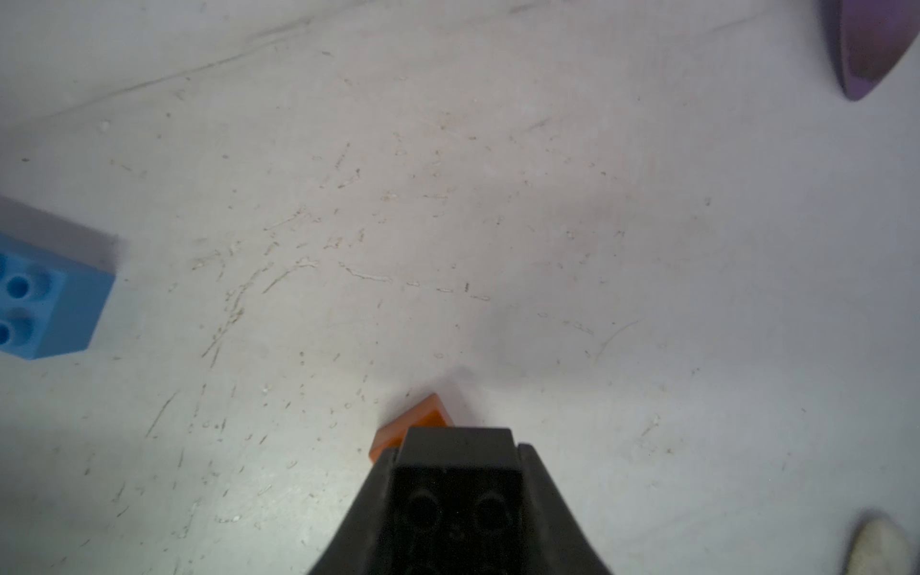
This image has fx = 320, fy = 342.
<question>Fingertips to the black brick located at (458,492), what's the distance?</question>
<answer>1.7 cm.</answer>
